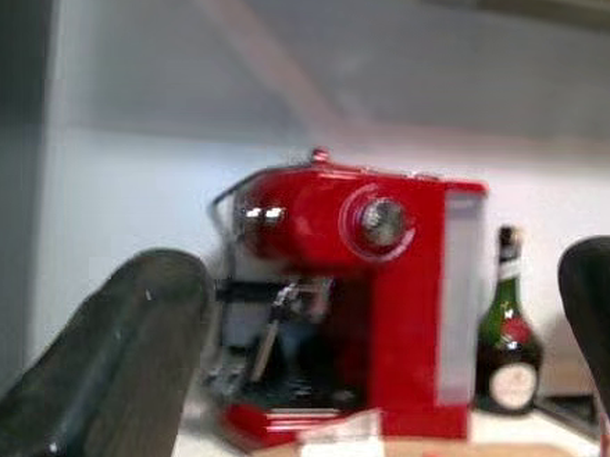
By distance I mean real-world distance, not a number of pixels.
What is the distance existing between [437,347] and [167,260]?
50.1cm

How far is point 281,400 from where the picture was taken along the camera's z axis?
558mm

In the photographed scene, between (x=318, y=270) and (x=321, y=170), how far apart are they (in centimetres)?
9.6

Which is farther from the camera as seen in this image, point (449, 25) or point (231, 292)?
point (449, 25)

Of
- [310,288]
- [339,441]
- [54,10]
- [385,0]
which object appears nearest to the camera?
[339,441]

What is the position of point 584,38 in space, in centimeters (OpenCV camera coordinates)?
(44.4, -30.2, 86.4)

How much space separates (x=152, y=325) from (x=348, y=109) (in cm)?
74.7

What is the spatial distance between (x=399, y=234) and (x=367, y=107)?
1.055 feet

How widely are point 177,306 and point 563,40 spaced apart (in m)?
0.933

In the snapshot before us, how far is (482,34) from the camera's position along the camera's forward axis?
833 millimetres

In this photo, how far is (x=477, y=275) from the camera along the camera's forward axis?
57.8 cm

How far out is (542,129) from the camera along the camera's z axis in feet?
2.770

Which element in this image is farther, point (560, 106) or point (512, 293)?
point (560, 106)

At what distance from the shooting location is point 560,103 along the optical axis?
2.793ft

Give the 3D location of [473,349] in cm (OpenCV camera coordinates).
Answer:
(17.1, 12.3, 57.0)

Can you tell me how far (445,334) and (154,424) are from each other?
0.517 m

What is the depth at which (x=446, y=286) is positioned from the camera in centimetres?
56.3

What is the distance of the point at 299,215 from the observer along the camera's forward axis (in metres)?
0.523

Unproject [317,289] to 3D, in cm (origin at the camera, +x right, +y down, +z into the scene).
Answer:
(1.3, 6.2, 58.2)

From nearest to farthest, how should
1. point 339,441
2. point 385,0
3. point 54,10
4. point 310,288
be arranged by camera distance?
point 339,441 < point 310,288 < point 54,10 < point 385,0

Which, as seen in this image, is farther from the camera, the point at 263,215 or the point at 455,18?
the point at 455,18

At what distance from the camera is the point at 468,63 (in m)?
0.828

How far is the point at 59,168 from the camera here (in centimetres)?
67.6
